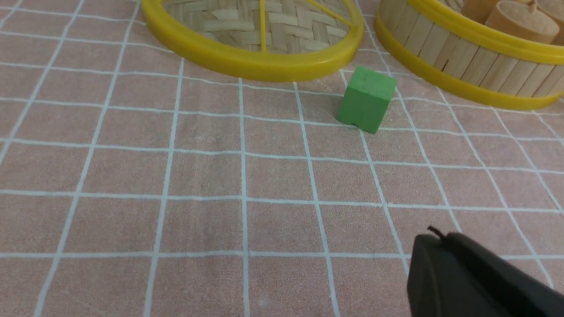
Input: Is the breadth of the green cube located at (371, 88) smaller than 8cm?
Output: yes
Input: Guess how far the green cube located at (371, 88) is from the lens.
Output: 30.8cm
